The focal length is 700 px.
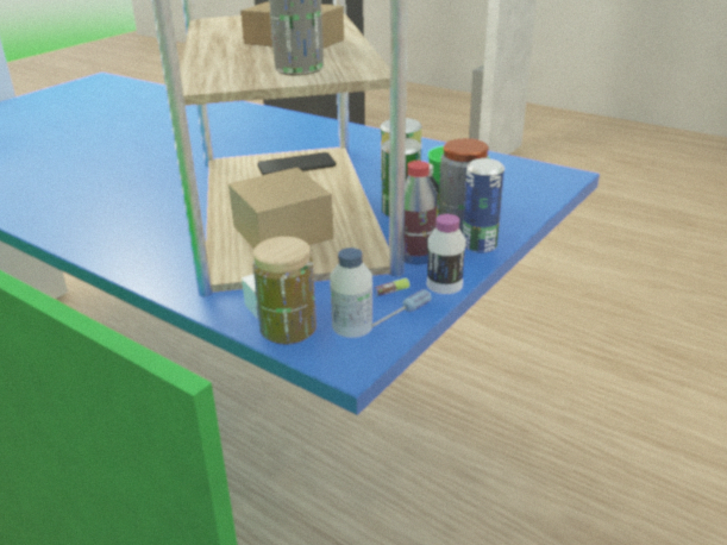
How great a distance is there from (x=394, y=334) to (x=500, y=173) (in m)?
0.293

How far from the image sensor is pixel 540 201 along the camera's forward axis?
123.1 centimetres

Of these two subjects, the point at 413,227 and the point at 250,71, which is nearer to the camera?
the point at 250,71

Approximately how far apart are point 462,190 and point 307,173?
14.24 inches

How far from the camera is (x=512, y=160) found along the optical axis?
1.398 meters

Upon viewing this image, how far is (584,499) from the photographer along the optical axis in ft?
4.911

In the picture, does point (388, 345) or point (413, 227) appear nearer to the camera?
point (388, 345)

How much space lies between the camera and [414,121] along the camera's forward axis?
1.274 m

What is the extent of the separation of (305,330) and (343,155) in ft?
2.016

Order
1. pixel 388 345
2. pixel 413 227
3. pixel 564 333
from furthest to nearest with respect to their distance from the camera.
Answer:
pixel 564 333 → pixel 413 227 → pixel 388 345

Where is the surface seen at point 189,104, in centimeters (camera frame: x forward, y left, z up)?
(85.5, 21.4, 20.8)

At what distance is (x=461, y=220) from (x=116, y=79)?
4.441 ft

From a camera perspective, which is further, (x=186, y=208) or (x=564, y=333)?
(x=564, y=333)

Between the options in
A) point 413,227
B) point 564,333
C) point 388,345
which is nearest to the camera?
point 388,345

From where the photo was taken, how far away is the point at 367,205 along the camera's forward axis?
120.3 centimetres

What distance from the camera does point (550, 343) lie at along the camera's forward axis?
6.445 ft

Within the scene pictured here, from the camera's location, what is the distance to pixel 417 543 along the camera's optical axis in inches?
55.14

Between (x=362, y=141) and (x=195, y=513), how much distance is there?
1019 mm

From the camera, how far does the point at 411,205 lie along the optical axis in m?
1.004

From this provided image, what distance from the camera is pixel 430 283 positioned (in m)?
0.987

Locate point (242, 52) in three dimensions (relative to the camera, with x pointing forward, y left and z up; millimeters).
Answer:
(1030, 179, 325)

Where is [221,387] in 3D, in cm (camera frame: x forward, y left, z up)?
(181.4, 36.9, -29.9)

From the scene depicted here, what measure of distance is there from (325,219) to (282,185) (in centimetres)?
9.0
